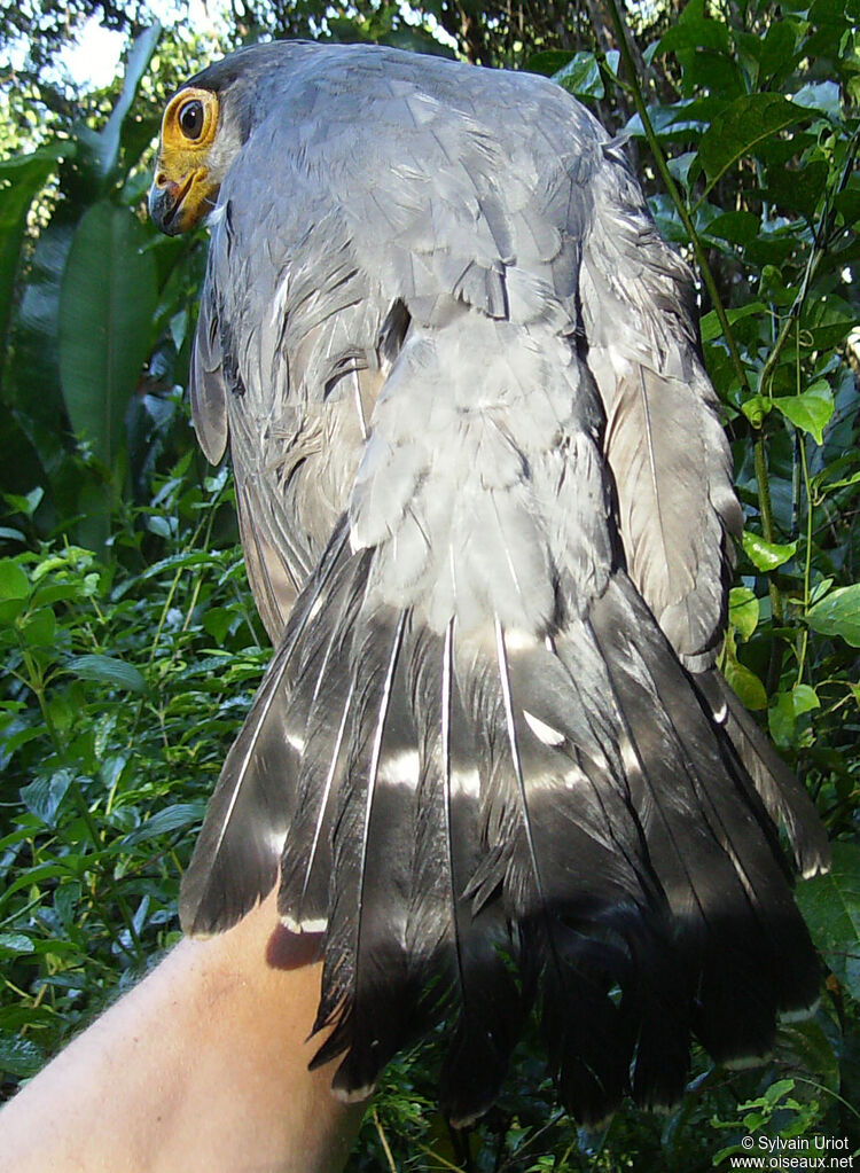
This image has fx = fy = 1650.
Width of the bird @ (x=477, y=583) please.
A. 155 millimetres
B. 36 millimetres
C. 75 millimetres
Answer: A
